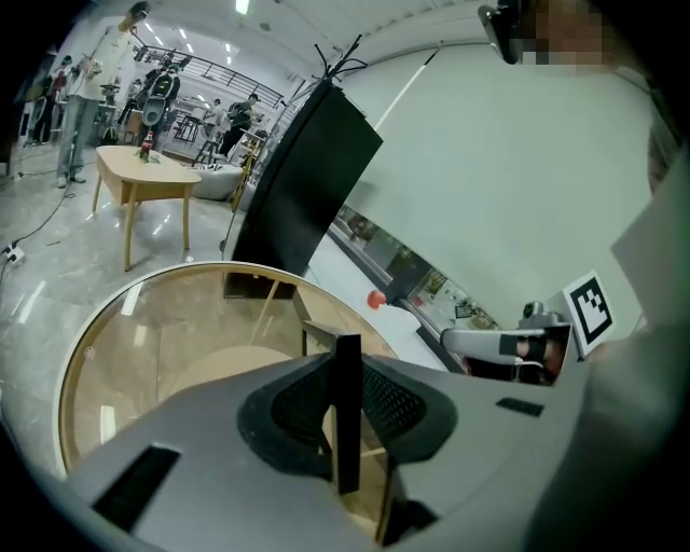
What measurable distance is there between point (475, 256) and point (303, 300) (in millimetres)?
647

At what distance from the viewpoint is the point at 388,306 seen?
2.018 ft

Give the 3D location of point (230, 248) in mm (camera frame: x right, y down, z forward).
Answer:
(-573, -140, 713)

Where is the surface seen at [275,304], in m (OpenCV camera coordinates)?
(-0.212, 0.085, 0.473)

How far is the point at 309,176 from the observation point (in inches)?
23.58

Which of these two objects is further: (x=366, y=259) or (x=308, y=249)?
(x=366, y=259)

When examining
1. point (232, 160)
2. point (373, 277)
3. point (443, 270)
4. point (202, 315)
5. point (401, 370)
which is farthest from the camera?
point (232, 160)

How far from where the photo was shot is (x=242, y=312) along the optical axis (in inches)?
16.46

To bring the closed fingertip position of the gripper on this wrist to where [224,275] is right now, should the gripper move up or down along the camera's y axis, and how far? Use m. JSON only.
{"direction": "up", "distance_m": 0.056}

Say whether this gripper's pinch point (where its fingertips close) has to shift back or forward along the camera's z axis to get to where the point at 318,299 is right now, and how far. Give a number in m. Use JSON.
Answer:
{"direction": "forward", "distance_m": 0.371}

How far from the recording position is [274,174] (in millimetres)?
521

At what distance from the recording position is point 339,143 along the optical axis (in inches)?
22.08

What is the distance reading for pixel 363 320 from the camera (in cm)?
46.6

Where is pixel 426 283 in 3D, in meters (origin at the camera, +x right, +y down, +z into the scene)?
(0.445, 0.035, 0.841)

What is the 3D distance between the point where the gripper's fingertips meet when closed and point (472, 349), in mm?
126

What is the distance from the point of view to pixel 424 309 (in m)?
0.869

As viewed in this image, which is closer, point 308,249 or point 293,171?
point 293,171

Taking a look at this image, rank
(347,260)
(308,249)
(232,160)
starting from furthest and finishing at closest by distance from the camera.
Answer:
1. (232,160)
2. (347,260)
3. (308,249)

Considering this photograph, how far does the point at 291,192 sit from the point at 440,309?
0.939 meters

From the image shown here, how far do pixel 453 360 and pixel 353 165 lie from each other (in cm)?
99.2

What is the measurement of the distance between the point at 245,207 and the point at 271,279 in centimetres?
41.9

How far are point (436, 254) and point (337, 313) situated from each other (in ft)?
1.578

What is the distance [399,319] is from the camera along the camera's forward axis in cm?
60.3

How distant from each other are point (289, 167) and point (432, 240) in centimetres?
65.5

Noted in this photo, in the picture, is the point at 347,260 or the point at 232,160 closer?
the point at 347,260

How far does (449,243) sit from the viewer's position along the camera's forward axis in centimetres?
60.6

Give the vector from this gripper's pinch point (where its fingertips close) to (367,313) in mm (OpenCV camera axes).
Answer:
(83, 99, 556)
